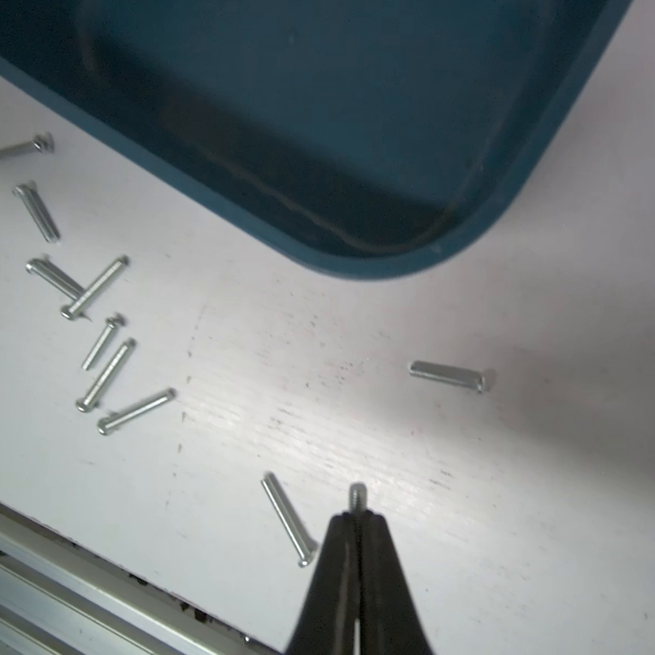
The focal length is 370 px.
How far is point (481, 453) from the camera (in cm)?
16.7
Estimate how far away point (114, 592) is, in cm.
20.6
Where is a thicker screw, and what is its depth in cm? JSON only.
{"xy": [89, 401], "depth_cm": 20.2}
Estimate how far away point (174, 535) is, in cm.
19.7
